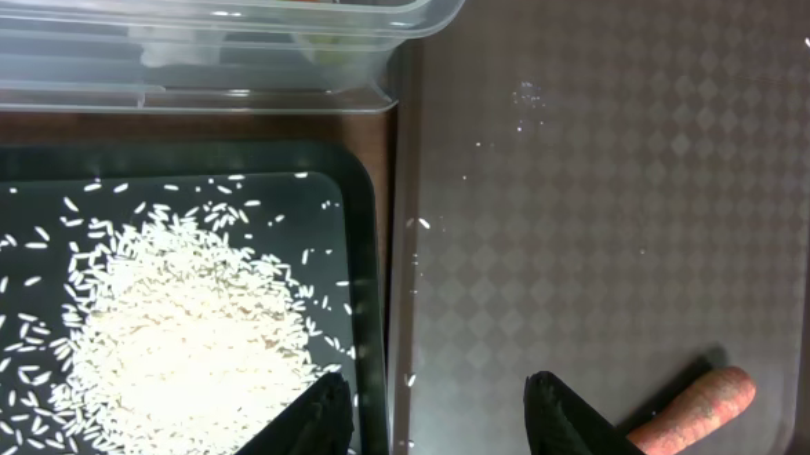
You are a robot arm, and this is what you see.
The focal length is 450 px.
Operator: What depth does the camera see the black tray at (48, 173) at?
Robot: 7.4 inches
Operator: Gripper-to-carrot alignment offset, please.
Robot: right by 6.5 inches; down by 4.9 inches
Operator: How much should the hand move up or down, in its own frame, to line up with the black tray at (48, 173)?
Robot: up by 0.5 inches
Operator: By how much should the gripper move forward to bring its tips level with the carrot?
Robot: 4.7 inches
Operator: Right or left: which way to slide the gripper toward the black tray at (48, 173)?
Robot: left
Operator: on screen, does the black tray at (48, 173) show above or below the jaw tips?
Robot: above
